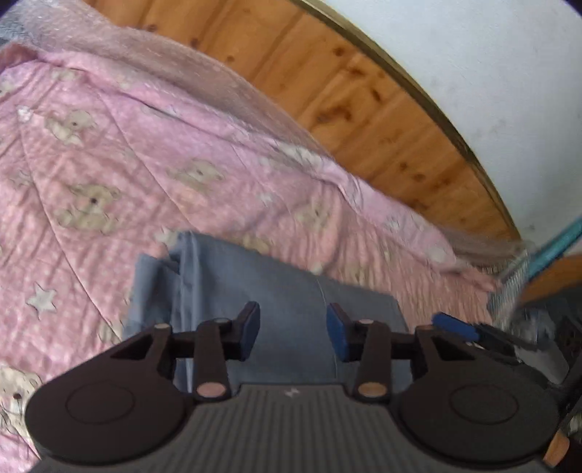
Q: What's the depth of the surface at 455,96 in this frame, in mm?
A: 331mm.
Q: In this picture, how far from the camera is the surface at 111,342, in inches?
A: Maybe 5.9in.
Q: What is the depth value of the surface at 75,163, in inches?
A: 7.5in from the camera.
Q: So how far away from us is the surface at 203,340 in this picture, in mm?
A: It's about 83mm away.
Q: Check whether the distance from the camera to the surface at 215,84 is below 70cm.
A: yes
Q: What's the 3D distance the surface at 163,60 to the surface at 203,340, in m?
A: Close to 0.319m.
